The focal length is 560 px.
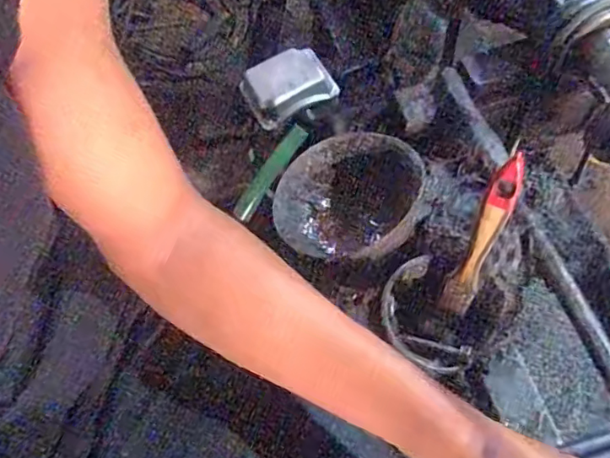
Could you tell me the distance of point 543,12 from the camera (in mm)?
486

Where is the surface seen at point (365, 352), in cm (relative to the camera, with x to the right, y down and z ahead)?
(3.8, 7.7, 35.8)

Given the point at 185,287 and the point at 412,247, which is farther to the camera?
the point at 412,247

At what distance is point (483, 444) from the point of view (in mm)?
325

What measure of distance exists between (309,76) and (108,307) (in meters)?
0.300

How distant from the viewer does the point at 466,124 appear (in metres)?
0.472

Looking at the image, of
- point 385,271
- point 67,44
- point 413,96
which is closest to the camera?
point 67,44

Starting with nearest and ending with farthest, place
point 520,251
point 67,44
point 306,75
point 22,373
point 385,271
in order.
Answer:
1. point 67,44
2. point 22,373
3. point 520,251
4. point 385,271
5. point 306,75

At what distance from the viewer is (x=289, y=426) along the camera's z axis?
1.419 ft

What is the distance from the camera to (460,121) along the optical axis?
473 mm

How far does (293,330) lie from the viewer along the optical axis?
1.216 ft

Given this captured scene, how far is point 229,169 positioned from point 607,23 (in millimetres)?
364

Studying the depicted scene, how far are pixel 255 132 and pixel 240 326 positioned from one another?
255mm

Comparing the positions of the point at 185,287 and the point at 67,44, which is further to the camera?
the point at 185,287

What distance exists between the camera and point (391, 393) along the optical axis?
350 millimetres

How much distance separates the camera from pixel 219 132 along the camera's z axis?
1.922ft

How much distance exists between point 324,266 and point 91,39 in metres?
0.262

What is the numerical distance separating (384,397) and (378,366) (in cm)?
1.9

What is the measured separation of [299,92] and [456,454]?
361mm

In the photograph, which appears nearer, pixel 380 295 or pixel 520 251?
pixel 520 251

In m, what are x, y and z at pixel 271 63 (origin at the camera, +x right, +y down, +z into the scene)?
(-0.035, -0.169, 0.570)

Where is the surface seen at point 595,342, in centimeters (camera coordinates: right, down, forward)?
(18.9, 7.4, 37.3)

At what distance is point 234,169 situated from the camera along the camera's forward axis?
23.18 inches
